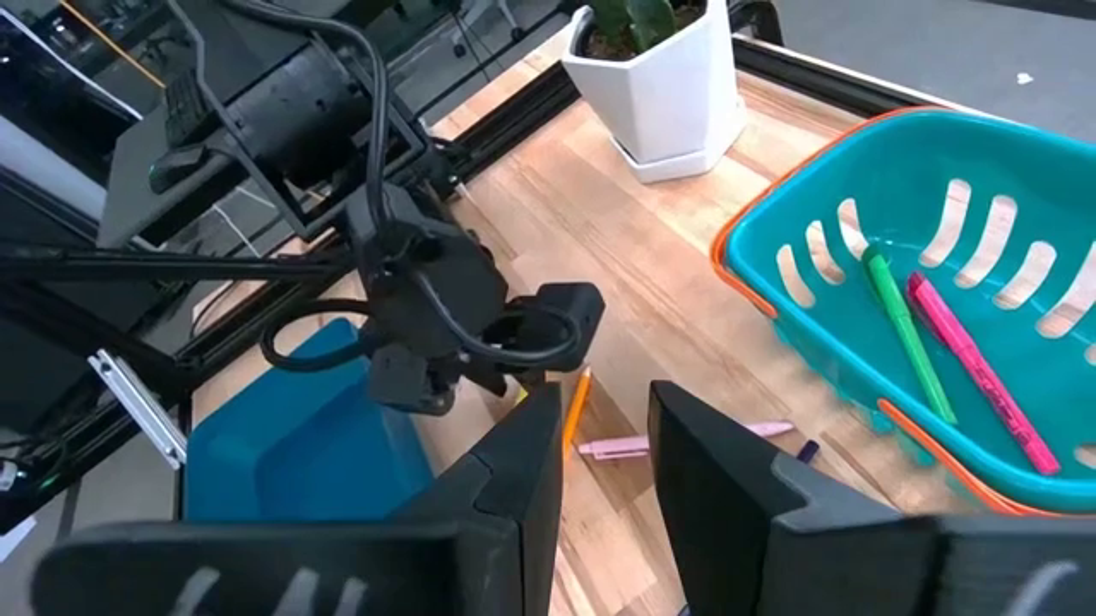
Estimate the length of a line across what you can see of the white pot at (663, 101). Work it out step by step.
True size ≈ 12.9 cm
Edges: (586, 100), (733, 74)
Apparent size = √((733 - 586)² + (100 - 74)²) = 149 px
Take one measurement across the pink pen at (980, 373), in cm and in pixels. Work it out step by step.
True size ≈ 13.1 cm
Edges: (910, 279), (1053, 471)
Apparent size = √((1053 - 910)² + (471 - 279)²) = 239 px
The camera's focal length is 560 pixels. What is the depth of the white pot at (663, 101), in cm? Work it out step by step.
Distance from the camera = focal length × true size / apparent size = 560 × 12.9 / 149 = 48.5 cm
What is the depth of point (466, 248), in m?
0.283
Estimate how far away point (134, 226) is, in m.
0.941
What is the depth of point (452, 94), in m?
2.981
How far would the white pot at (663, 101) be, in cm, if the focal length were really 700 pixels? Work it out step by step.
Distance from the camera = focal length × true size / apparent size = 700 × 12.9 / 149 = 60.6 cm
